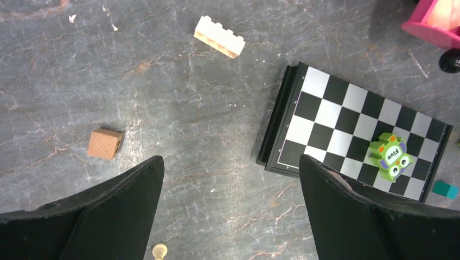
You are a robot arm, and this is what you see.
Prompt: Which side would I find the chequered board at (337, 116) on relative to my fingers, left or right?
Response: Right

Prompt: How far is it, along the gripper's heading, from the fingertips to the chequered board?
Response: 6.1 in

